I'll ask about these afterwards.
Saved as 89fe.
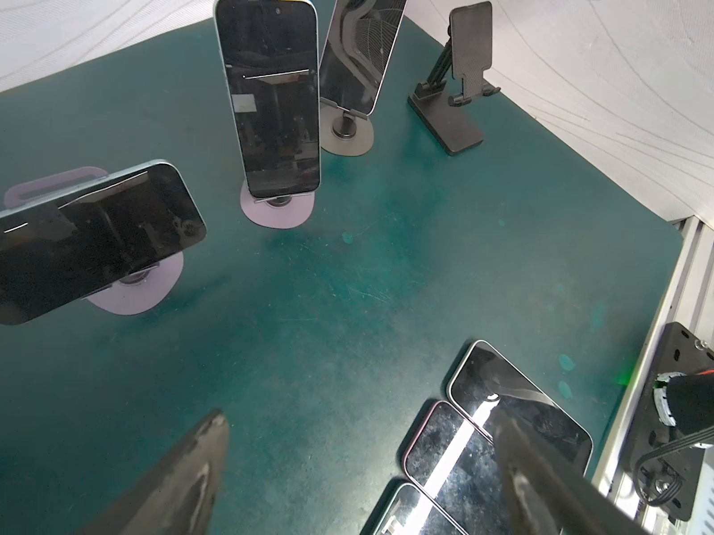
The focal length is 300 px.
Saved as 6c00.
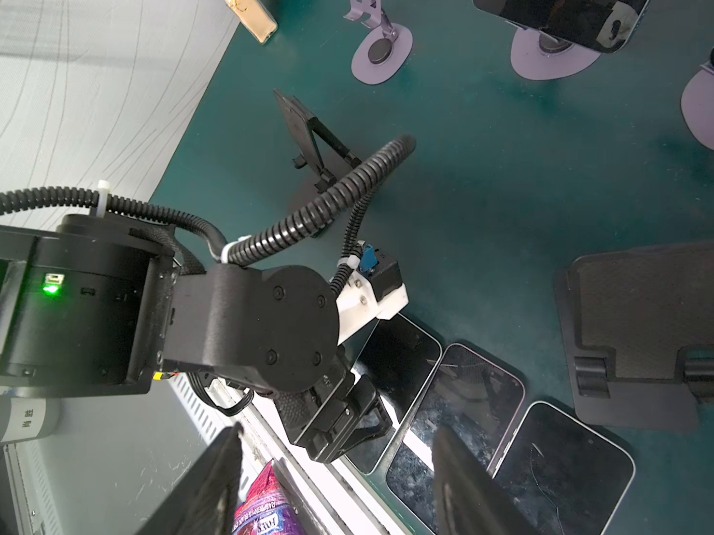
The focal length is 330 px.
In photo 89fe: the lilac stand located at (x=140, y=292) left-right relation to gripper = left
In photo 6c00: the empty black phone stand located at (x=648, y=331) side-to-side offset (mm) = 180 to the right
